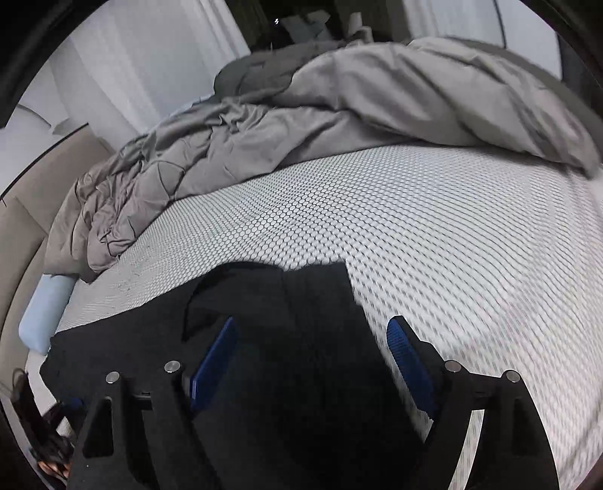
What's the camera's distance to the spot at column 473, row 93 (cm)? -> Roughly 23.2 centimeters.
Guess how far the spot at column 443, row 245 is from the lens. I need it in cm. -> Roughly 24.0 centimeters.
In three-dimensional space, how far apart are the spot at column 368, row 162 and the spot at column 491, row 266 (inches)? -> Roughly 12.4 inches.
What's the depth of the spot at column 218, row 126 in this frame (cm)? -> Roughly 55.5 centimeters.
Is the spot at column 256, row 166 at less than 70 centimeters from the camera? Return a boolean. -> True
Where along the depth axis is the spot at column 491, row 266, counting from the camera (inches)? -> Roughly 7.8 inches.
